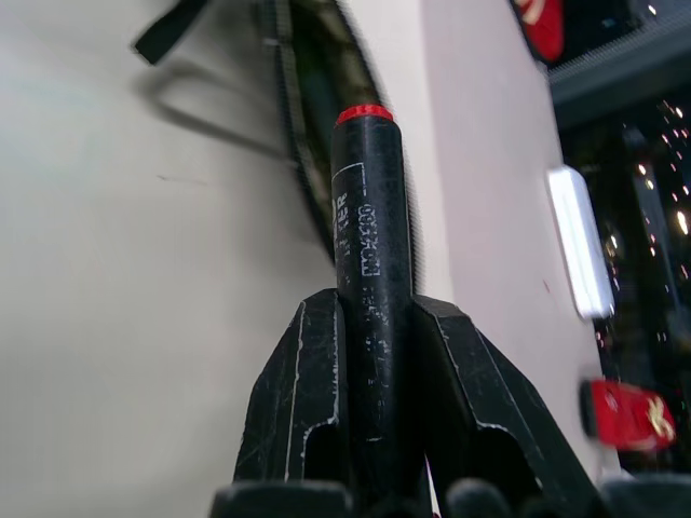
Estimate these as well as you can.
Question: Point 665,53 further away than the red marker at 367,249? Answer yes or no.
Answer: Yes.

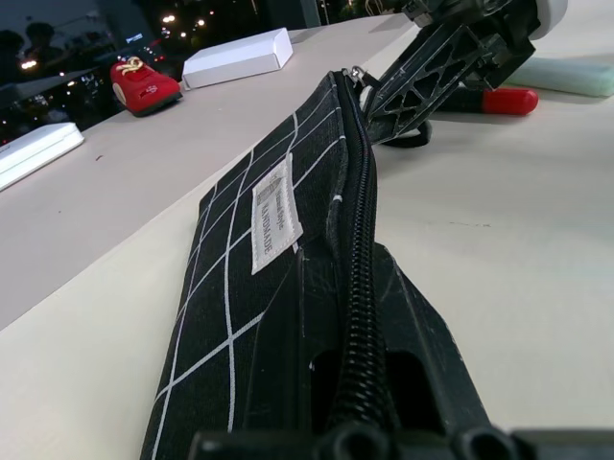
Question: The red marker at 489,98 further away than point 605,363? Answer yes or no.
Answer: Yes.

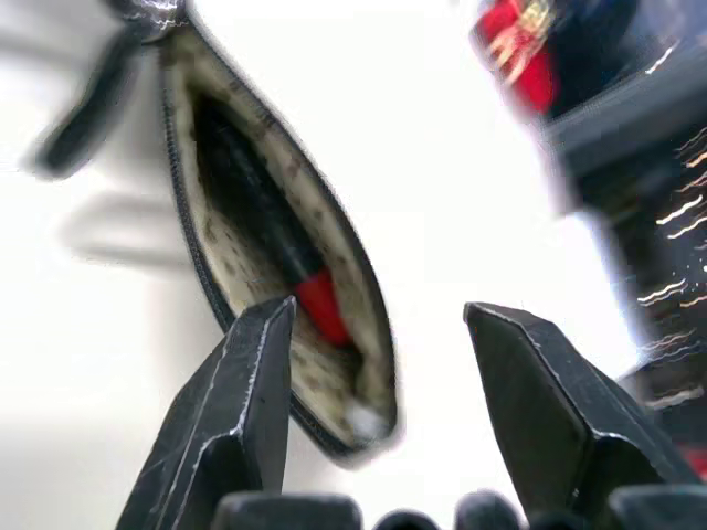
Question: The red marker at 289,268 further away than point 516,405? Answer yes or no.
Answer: Yes.

